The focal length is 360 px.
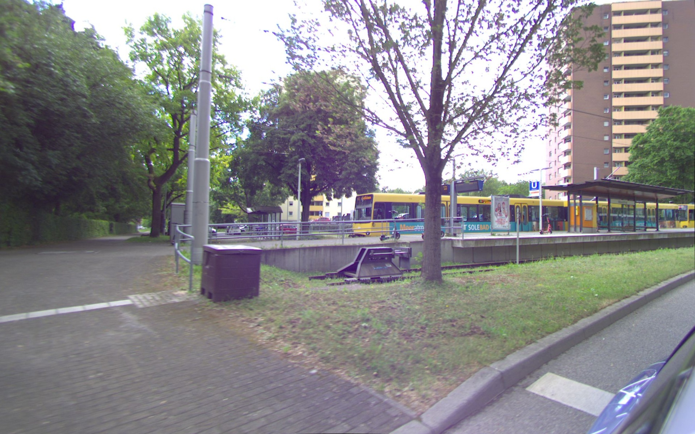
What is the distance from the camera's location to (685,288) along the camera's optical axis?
23.9ft

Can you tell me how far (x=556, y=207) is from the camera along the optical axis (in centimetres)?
2906

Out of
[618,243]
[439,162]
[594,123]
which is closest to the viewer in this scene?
[439,162]

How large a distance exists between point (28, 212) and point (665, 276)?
22.0m

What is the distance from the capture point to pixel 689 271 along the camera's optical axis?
853 cm

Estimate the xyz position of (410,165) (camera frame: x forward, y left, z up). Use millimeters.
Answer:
(7755, -1455, 981)

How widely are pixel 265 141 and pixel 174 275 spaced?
21523 mm

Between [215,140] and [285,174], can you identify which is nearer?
[285,174]

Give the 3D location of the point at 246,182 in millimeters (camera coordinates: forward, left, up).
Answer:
(33457, 8987, 2749)

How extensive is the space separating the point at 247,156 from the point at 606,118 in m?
77.2

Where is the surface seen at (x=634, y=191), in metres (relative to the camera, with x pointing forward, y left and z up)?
(25.47, -20.70, 1.48)

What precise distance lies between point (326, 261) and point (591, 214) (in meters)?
20.3

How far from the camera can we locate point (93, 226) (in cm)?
3008

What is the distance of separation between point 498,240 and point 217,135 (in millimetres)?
23066

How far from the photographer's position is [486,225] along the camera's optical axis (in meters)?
25.0

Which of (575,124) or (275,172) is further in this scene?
(575,124)

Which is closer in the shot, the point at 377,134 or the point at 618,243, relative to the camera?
the point at 377,134

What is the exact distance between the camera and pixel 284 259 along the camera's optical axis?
494 inches

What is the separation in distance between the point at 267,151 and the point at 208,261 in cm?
2389

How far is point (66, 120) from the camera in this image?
1641 cm

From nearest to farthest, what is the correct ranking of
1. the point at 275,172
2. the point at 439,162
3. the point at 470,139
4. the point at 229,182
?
1. the point at 439,162
2. the point at 470,139
3. the point at 275,172
4. the point at 229,182

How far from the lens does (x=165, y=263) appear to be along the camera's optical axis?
9.16 meters

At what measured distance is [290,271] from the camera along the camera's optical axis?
11600mm
